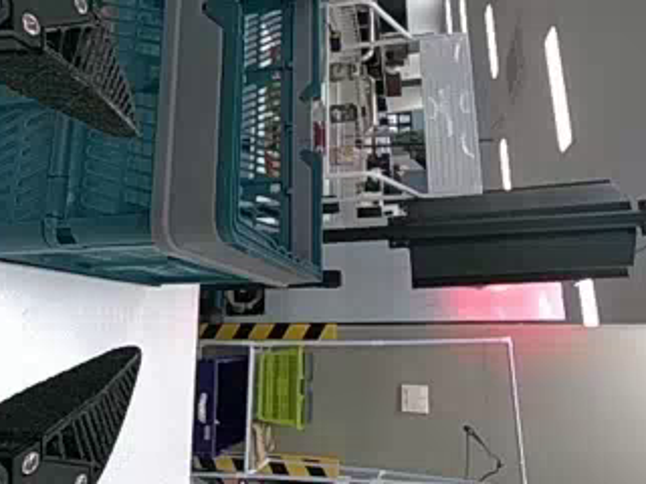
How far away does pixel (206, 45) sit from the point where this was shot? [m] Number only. 0.31
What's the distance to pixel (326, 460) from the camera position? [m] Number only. 2.07
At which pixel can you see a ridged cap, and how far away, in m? Not in frame
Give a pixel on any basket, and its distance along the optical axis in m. (200, 172), 0.29 meters
